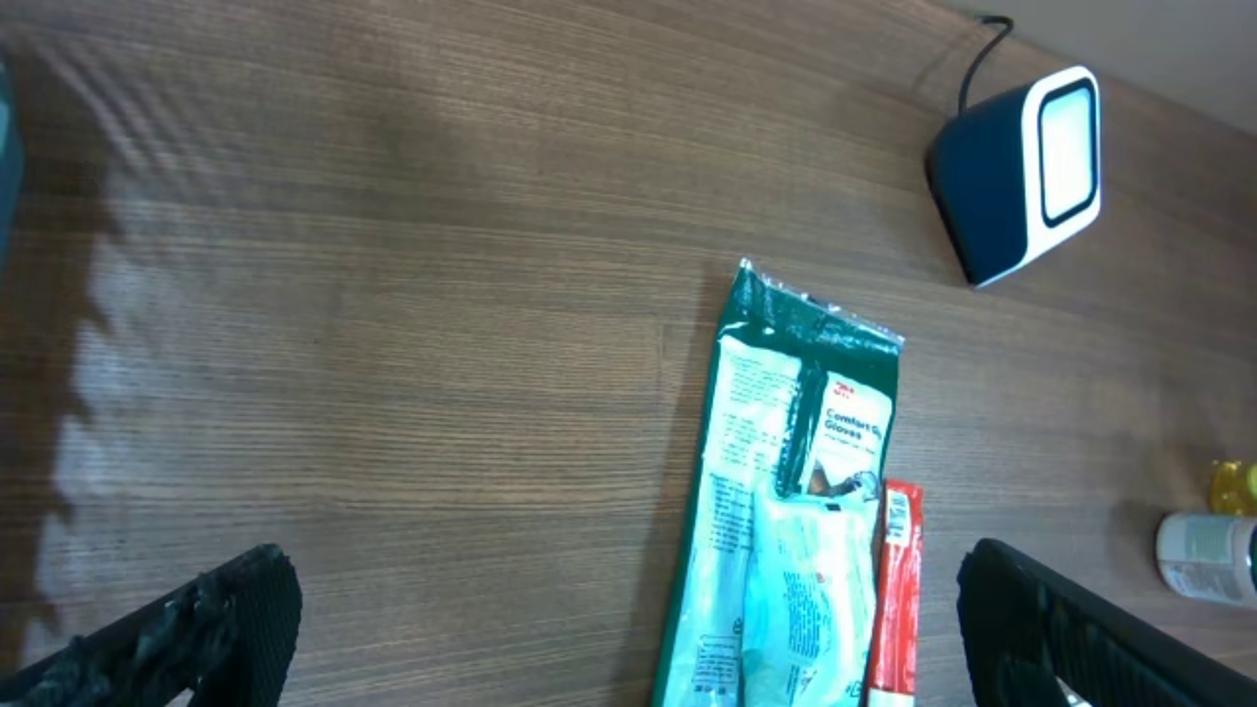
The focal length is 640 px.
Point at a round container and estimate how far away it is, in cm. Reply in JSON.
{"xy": [1206, 548], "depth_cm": 47.7}
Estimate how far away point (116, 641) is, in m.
0.066
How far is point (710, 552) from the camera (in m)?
0.324
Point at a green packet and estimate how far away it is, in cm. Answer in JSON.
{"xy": [806, 360], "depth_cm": 37.2}
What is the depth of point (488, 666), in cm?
29.0
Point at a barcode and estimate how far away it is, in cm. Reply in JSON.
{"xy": [896, 499], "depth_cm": 39.4}
